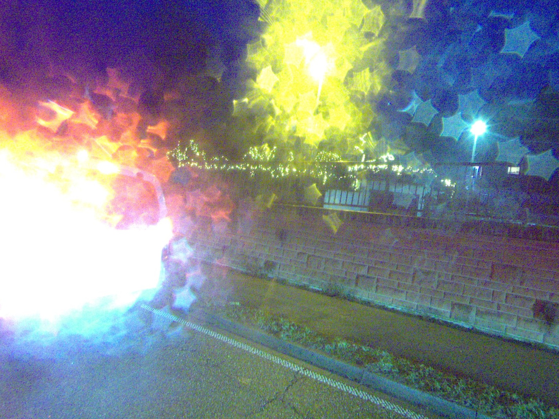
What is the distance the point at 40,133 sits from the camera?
3.12 metres

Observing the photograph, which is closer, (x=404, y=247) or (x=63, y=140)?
(x=63, y=140)

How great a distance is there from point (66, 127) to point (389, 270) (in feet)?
17.9

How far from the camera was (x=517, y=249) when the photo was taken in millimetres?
5435

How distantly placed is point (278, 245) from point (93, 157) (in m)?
4.91

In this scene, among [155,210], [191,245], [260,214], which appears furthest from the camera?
[191,245]

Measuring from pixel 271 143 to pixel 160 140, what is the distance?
71.7ft

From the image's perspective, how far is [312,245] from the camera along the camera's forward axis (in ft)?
24.1

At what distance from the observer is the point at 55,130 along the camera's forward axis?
3.16 m

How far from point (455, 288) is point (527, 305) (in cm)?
101

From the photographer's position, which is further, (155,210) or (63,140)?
(155,210)

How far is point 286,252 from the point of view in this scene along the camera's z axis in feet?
25.3

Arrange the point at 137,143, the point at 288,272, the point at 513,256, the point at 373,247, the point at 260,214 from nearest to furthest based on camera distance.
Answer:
the point at 513,256, the point at 373,247, the point at 288,272, the point at 260,214, the point at 137,143

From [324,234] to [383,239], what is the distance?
4.10ft

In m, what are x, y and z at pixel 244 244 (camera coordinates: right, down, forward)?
(-0.86, 0.82, 8.34)

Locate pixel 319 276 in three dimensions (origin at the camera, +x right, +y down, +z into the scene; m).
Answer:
(0.83, 1.36, 7.19)

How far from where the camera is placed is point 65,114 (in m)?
3.10

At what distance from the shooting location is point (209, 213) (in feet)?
29.7

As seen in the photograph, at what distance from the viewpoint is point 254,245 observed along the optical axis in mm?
8162

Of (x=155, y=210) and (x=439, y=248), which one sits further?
(x=439, y=248)

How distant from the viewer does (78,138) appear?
10.9 feet

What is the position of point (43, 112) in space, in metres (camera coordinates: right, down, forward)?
(-1.98, -0.77, 2.92)

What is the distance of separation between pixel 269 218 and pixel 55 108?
5.34 metres
